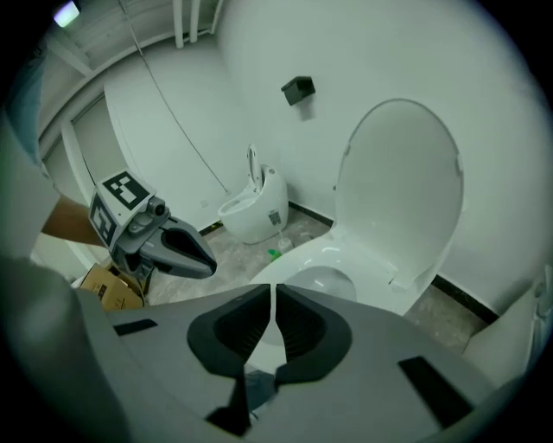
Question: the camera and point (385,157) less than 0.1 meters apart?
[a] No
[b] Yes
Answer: [a] No

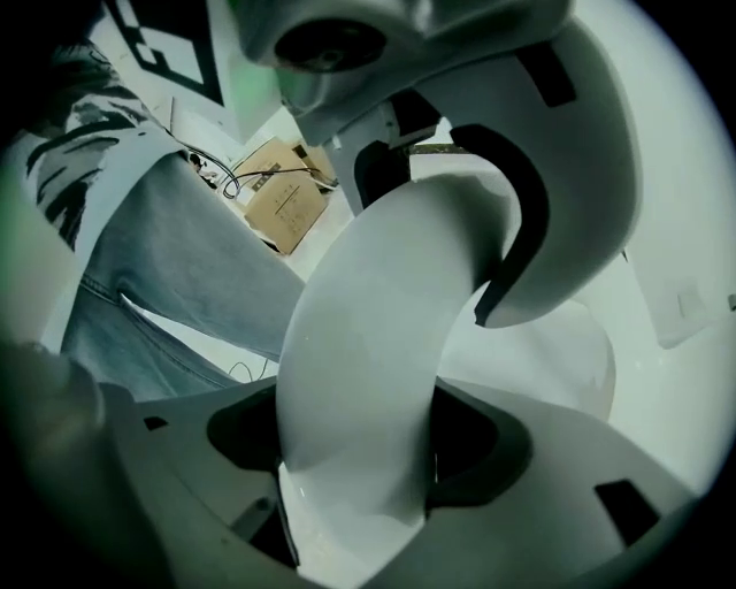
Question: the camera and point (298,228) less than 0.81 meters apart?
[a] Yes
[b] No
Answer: [b] No

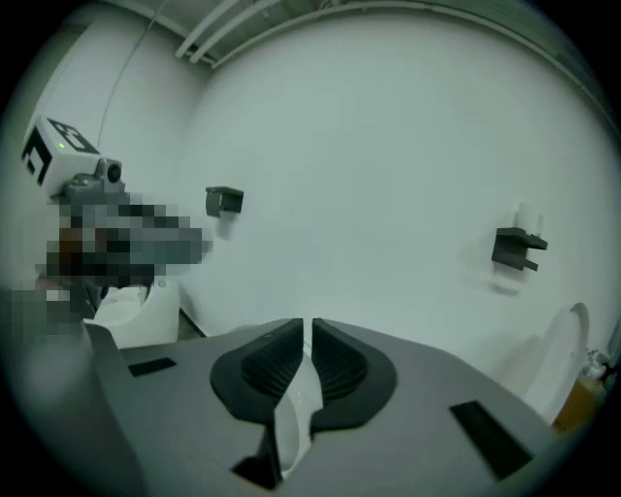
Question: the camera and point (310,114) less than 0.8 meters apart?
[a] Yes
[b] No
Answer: [a] Yes

